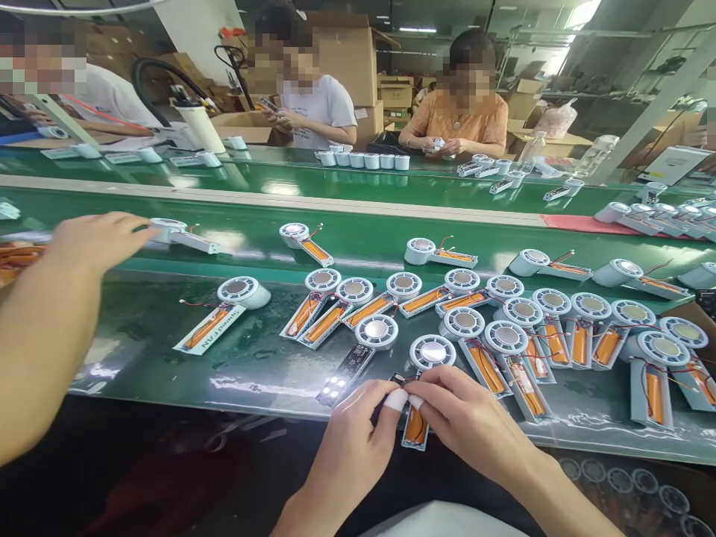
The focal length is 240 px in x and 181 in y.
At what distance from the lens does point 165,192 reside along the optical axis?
2.841ft

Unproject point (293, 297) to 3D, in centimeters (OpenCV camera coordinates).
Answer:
(-11.3, 7.1, 46.3)

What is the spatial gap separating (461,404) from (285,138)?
179.7cm

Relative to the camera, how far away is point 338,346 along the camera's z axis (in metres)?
0.377

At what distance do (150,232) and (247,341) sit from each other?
1.016 ft

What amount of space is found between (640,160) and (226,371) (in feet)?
5.798

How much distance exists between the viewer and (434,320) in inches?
15.61

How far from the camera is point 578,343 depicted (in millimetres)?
297

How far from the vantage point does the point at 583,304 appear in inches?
12.38

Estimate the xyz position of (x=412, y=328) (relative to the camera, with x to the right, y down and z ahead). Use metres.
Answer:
(0.097, 0.139, 0.402)

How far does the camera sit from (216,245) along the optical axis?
58.9 centimetres

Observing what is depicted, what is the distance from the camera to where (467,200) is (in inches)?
51.88

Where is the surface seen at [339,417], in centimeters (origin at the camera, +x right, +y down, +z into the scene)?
(-1.5, 18.5, 22.8)

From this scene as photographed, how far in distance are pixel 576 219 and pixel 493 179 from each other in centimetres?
34.6

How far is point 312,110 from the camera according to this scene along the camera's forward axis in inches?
47.31

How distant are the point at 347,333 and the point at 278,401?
13.7cm

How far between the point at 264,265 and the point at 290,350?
29.8 centimetres

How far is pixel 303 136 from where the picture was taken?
134.6cm
